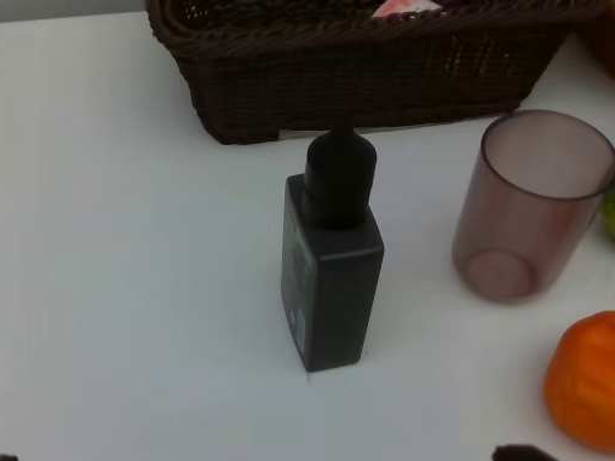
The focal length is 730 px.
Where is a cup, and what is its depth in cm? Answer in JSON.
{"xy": [530, 205], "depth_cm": 37.7}
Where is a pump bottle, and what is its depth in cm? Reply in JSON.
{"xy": [332, 265], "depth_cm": 35.0}
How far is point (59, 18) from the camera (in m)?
0.674
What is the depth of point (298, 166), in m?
0.542
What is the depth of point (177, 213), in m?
0.514
